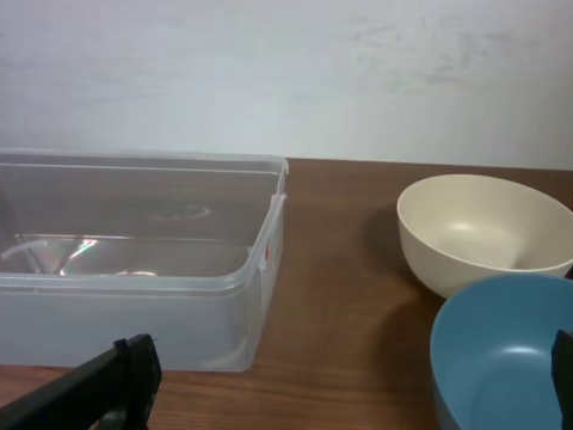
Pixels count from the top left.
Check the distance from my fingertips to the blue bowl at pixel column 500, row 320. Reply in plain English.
22.9 cm.
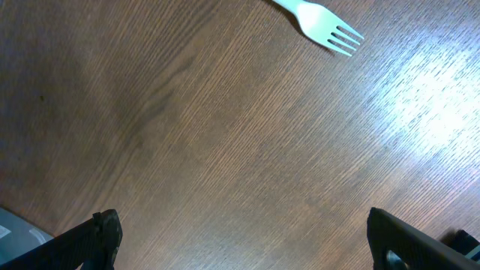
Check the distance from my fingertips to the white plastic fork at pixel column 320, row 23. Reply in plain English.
18.3 cm.
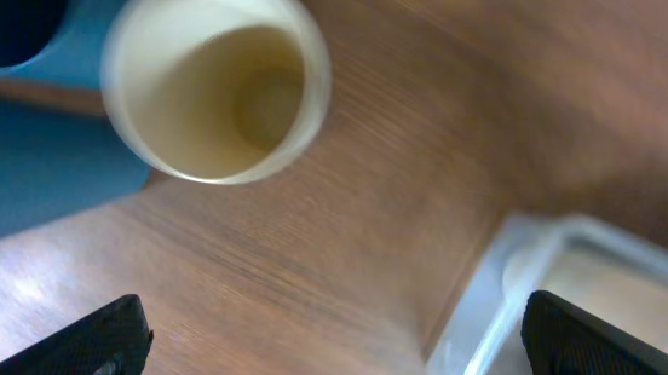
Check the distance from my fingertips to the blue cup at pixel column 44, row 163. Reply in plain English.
20.1 cm.
